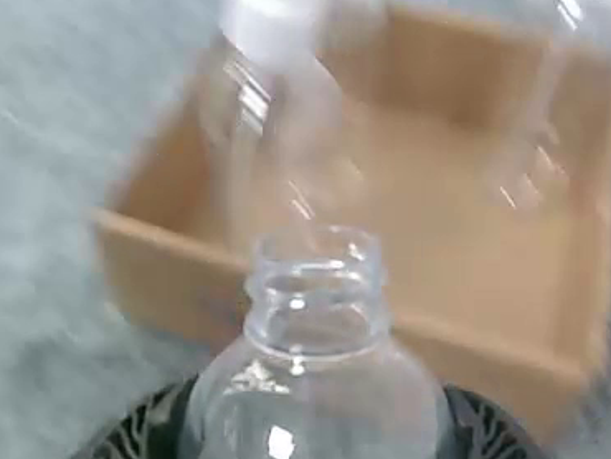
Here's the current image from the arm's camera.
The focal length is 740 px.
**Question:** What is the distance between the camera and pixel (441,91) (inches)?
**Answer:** 12.3 inches

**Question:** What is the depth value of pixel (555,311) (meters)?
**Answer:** 0.262 meters

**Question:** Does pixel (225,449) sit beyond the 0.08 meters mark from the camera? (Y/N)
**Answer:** Y

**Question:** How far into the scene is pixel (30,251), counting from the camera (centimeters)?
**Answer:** 27.6 centimeters

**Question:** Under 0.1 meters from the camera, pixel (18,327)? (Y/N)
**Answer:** N

